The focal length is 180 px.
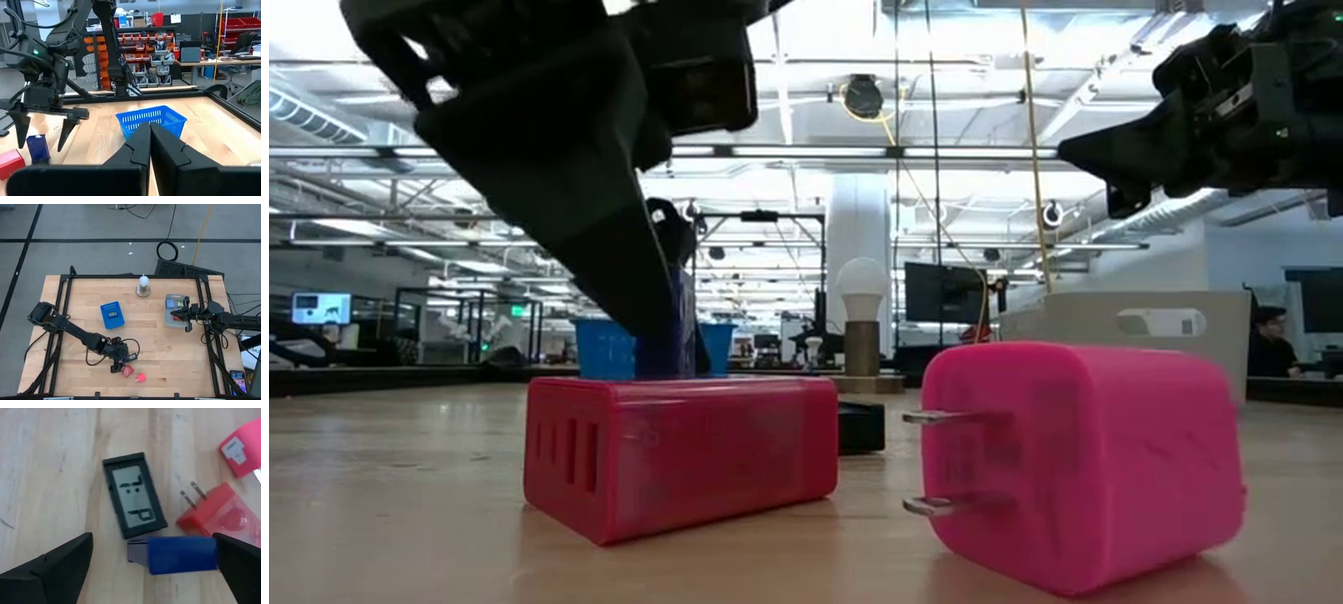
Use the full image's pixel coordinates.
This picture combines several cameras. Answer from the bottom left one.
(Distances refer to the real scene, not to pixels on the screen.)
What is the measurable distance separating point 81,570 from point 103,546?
4.8 cm

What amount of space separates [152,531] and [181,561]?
57 mm

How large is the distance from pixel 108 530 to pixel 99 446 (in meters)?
0.07

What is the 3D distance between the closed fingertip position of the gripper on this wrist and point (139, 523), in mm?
25

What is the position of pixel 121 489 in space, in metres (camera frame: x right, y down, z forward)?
(-0.007, -0.013, 0.136)

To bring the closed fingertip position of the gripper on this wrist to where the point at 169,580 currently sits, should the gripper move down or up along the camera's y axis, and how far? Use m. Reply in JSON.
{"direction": "down", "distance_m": 0.040}

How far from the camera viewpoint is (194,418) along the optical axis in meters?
0.18

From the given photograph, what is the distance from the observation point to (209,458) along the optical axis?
0.17 metres

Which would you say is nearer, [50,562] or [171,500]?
[50,562]

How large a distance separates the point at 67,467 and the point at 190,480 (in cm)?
11.1

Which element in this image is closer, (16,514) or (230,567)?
(230,567)

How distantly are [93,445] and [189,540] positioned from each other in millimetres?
118

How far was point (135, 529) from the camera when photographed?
13.1cm

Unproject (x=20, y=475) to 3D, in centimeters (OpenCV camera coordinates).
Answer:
(-8.7, -2.4, 14.0)

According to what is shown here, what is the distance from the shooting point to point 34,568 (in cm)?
6.4

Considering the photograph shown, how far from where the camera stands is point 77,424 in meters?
0.16

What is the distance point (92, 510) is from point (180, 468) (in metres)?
0.09

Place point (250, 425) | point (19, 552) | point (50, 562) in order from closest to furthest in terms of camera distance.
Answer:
point (50, 562) → point (19, 552) → point (250, 425)

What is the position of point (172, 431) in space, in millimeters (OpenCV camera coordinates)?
(42, -74, 173)

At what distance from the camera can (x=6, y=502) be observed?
13.4 centimetres

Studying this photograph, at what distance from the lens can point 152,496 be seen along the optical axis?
13.8 cm

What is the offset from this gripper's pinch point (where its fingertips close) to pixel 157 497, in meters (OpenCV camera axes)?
(0.007, -0.026, 0.029)

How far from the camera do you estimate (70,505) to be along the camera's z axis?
14.1 cm

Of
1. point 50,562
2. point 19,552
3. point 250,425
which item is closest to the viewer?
point 50,562

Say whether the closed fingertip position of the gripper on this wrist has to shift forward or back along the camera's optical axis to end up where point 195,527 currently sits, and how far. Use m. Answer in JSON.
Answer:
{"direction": "forward", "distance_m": 0.021}

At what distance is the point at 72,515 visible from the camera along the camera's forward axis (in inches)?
5.50

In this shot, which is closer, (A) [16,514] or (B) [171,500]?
(A) [16,514]
